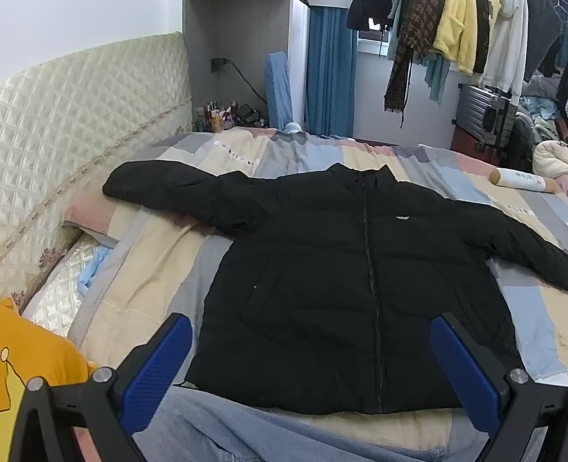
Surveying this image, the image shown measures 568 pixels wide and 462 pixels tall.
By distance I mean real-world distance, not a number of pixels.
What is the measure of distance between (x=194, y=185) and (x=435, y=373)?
0.626 metres

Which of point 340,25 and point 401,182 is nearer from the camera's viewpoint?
point 401,182

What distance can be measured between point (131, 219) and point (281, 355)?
49.3cm

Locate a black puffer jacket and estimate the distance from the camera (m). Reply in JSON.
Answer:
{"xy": [350, 280], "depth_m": 0.490}

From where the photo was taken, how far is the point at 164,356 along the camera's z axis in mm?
87

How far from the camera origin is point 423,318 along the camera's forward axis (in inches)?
16.29

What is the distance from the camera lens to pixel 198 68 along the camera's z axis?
1257 mm

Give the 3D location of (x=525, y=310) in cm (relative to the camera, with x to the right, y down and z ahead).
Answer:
(52.3, 17.6, 43.1)

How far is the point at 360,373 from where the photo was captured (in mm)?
345

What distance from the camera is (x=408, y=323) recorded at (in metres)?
0.406

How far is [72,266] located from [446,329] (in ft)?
2.630

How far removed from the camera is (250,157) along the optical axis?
38.02 inches

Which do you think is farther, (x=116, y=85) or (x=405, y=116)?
(x=405, y=116)

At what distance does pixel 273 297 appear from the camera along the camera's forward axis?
18.15 inches

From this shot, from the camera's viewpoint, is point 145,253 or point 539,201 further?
point 539,201

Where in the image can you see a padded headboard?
(37,151)

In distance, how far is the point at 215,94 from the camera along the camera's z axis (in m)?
1.514

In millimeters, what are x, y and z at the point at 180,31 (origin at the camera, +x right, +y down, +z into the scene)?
(-495, -897, 986)

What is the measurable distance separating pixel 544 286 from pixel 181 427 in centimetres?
80.5
